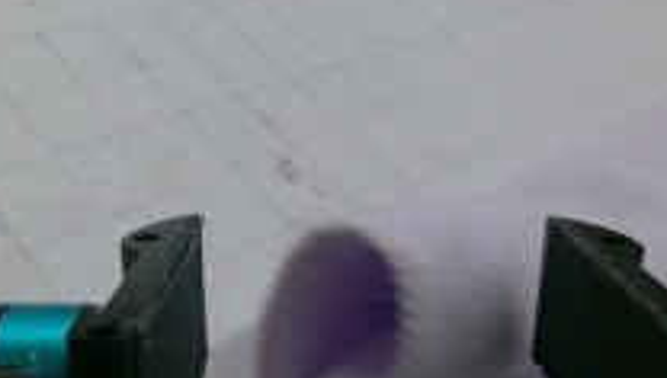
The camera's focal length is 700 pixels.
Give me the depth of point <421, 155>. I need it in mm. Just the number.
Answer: 211
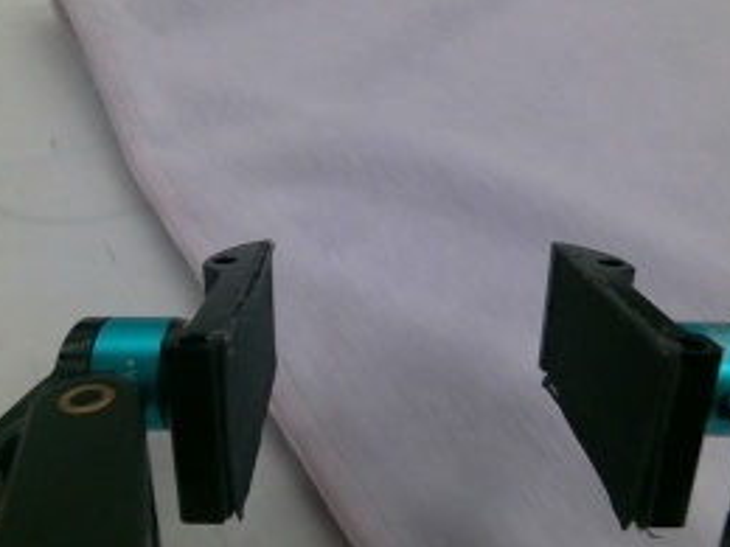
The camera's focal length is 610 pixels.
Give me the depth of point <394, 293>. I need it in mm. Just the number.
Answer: 148
